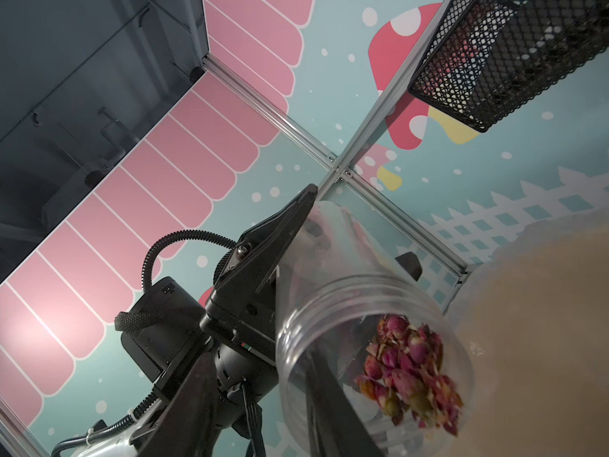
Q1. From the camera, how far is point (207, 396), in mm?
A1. Its depth is about 84 mm.

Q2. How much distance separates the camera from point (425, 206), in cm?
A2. 76.4 cm, roughly.

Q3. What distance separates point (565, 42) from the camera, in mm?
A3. Its depth is about 212 mm.

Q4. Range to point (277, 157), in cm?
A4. Estimated at 83.0 cm.

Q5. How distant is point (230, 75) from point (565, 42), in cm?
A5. About 80.4 cm apart.

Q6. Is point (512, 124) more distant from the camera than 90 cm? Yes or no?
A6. no

